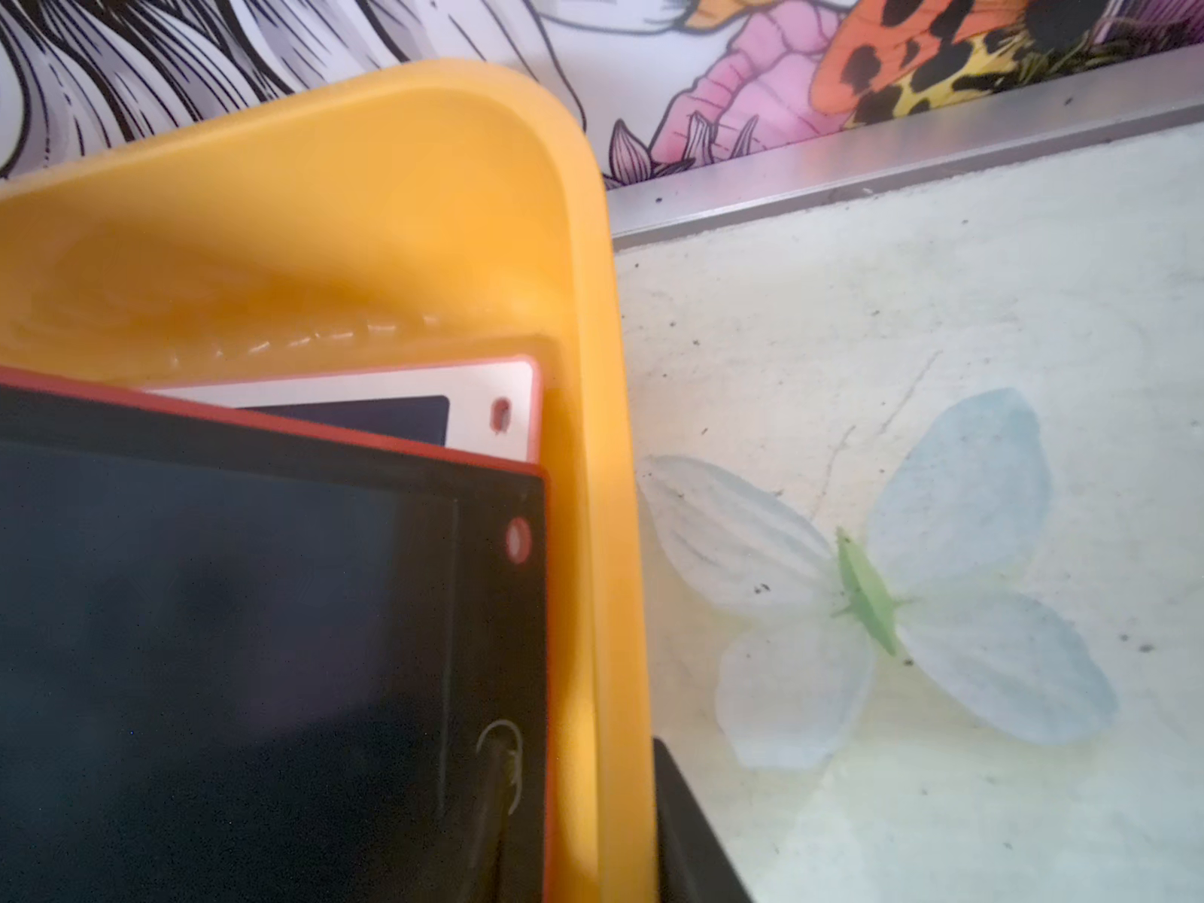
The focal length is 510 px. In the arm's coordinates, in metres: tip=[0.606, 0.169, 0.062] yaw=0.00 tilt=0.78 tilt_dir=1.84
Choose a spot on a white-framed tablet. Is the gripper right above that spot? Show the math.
White-framed tablet: at (466, 405)
Spot straight below the gripper: (618, 720)
Offset right in the image ≈ -0.044 m
Offset up in the image ≈ 0.085 m
Image right, in the arm's axes = (cos(yaw), sin(yaw)) = (cos(0.00), sin(0.00)) = (1.000, 0.000)
Image up, in the arm's axes = (-sin(yaw), cos(yaw)) = (0.000, 1.000)
Move = offset right * image right + offset up * image up = -0.044 * (1.000, 0.000) + 0.085 * (0.000, 1.000) = (-0.044, 0.085) m
New position = tip + move = (0.606, 0.169) + (-0.044, 0.085) = (0.562, 0.254) m
Distance to move = sqrt((-0.044)^2 + 0.085^2) = 0.096 m
Lined up (within 0.02 m)? 0.096 >= 0.02, so no
